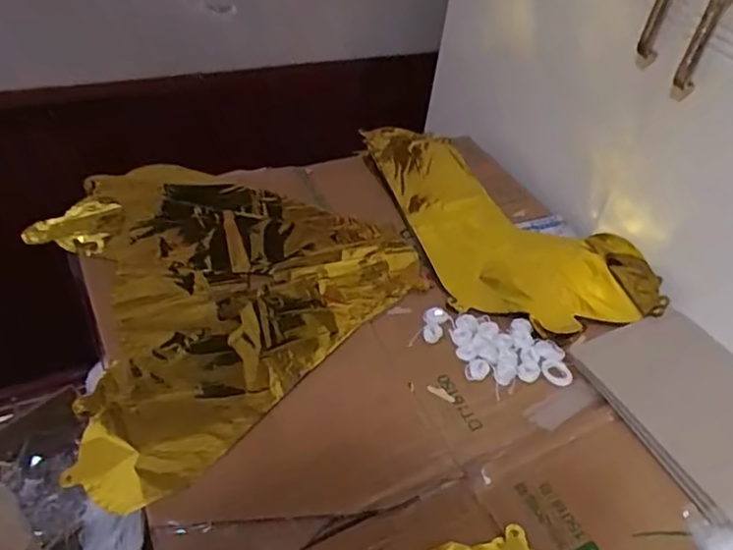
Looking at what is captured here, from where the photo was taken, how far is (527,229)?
77.4 centimetres

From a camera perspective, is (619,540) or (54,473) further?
(54,473)

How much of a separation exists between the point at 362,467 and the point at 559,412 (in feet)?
0.646

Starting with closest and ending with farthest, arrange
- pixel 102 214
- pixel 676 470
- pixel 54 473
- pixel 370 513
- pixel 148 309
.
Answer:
pixel 370 513 < pixel 676 470 < pixel 148 309 < pixel 102 214 < pixel 54 473

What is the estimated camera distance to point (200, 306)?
0.615 meters

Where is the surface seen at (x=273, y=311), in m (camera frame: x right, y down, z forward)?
(-0.095, 0.038, 0.623)

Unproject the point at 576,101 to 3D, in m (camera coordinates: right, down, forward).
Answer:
(0.369, -0.305, 1.068)

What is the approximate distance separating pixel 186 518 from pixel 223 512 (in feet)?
0.094

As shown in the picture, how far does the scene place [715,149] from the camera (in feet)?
2.022

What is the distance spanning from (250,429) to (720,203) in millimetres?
519

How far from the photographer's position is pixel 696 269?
0.658 meters

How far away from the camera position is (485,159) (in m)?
0.953

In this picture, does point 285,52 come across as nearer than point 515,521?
No

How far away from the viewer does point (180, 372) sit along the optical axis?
0.568m

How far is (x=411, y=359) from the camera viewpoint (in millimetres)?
595

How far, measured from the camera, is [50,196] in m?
1.231

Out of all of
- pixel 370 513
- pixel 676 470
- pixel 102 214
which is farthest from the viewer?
pixel 102 214

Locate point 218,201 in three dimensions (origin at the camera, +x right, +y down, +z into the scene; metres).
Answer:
(-0.185, -0.092, 0.760)

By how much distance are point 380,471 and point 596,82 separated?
0.816m

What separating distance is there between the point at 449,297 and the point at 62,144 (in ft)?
2.981

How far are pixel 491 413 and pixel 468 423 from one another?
2.7cm

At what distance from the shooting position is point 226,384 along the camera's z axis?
1.829 feet

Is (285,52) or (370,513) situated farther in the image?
(285,52)
